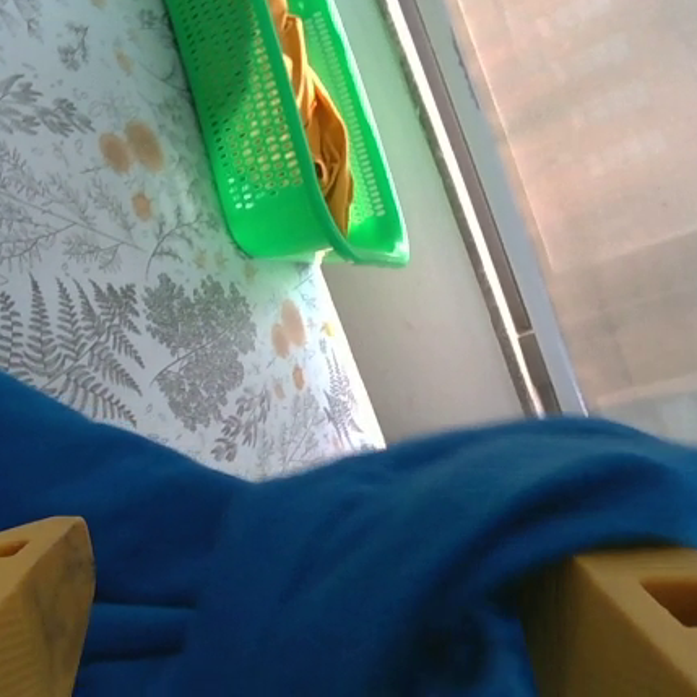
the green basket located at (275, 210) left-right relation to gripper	left
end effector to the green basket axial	41.6cm
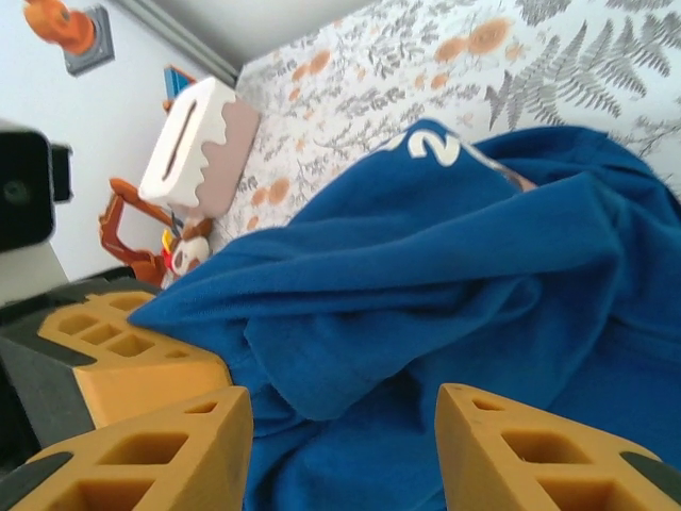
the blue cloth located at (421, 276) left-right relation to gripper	right
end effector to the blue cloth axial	4.2cm
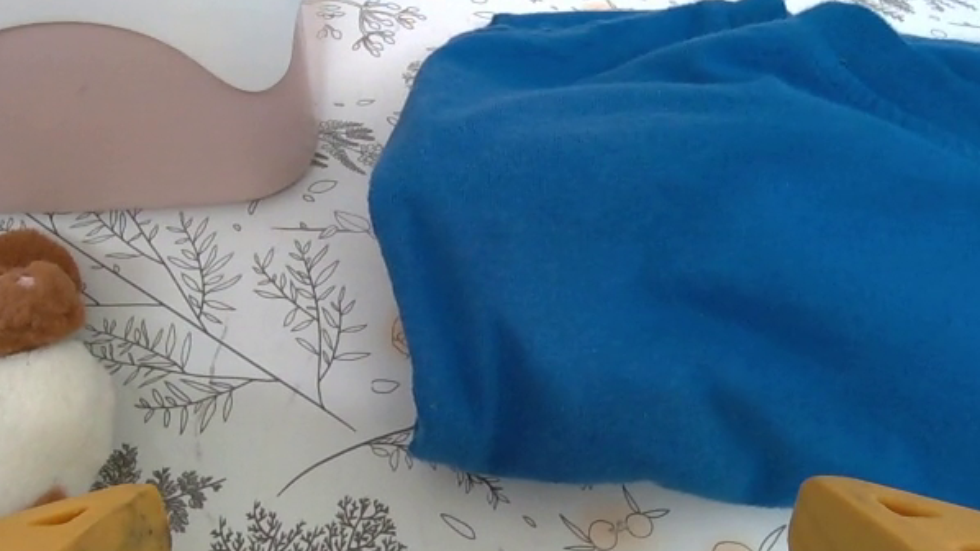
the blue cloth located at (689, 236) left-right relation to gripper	right
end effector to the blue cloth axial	5.5cm
